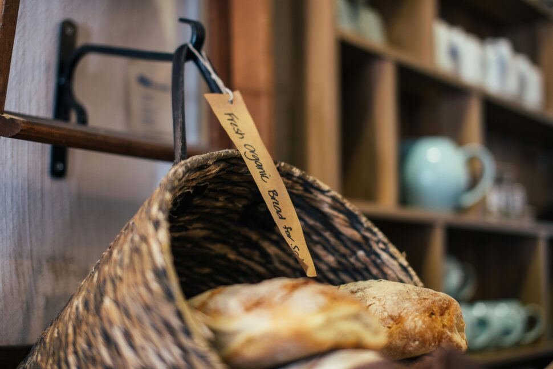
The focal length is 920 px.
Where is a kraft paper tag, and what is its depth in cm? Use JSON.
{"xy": [263, 173], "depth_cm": 84.4}
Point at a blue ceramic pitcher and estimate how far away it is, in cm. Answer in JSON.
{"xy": [443, 173], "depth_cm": 160.8}
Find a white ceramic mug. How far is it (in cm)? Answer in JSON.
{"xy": [442, 46], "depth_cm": 171.0}
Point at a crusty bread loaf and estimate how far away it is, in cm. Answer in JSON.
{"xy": [411, 316], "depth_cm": 82.8}
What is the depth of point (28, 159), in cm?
102.9
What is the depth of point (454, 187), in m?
1.62
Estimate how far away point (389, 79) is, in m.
1.50
